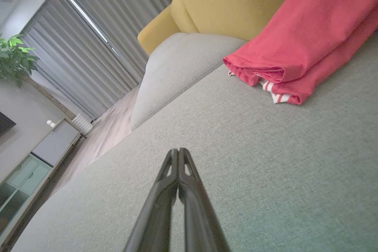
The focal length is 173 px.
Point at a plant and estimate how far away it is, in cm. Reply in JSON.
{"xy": [7, 57], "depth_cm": 237.0}
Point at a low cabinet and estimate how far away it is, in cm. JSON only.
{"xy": [22, 175], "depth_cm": 182.0}
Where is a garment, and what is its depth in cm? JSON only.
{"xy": [299, 49], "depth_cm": 19.9}
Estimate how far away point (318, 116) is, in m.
0.166
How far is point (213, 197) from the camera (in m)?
0.176
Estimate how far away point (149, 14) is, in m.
2.983
